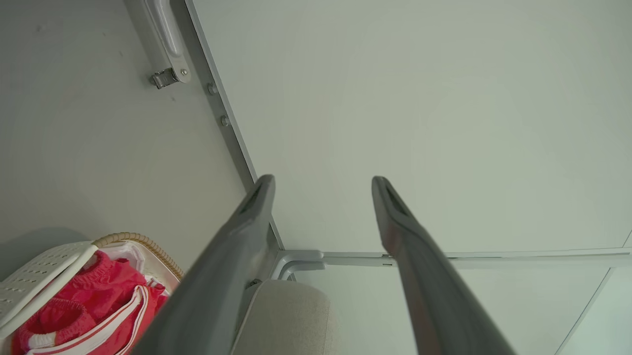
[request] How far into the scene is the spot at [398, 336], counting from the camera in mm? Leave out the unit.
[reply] 1088
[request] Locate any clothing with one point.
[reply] [99, 301]
